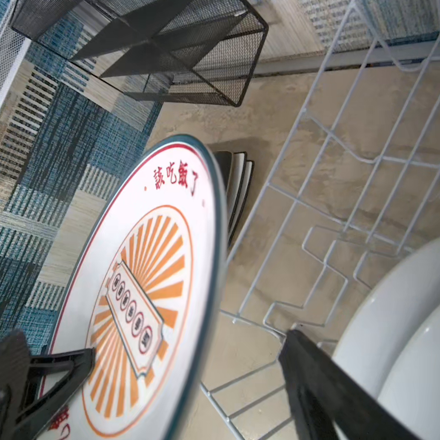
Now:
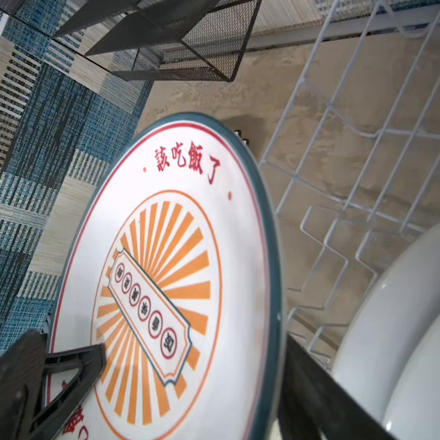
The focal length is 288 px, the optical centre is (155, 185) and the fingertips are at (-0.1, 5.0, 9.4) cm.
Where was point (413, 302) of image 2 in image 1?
[398, 317]
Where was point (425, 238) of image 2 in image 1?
[411, 259]
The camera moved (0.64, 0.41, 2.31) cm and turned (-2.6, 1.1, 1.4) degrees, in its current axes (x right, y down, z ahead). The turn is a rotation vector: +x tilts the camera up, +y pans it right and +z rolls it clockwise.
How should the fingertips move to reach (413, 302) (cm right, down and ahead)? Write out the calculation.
In image 1: (398, 317)
Lens distortion: small
With the camera's turn undone = (398, 317) rotated by (2.6, -1.1, -1.4) degrees = (387, 294)
Disparity in x = 387 - 413 = -26 px
Pixels from centre = 387 - 155 = 232 px
Depth = (focal length × move right - pixels from centre × move ahead) / disparity = (288 × 0.64 - 232 × 2.31) / (-26) = (184.32 - 535.92) / (-26) = -351.6 / (-26) = 13.5 cm
Right of the camera ≈ 12.2 cm
Down from the camera ≈ 5.2 cm
Offset = (right, down, depth) - fingertips = (12.2, 5.2, 13.5) - (-0.1, 5.0, 9.4) = (12.3, 0.2, 4.1) cm
Between the fingers? no
